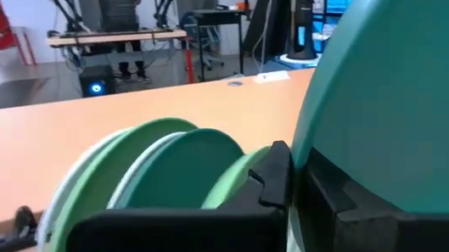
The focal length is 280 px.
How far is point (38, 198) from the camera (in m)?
0.55
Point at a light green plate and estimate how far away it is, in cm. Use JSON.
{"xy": [88, 199], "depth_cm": 21.2}
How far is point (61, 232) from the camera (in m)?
0.20
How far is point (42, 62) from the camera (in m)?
4.38
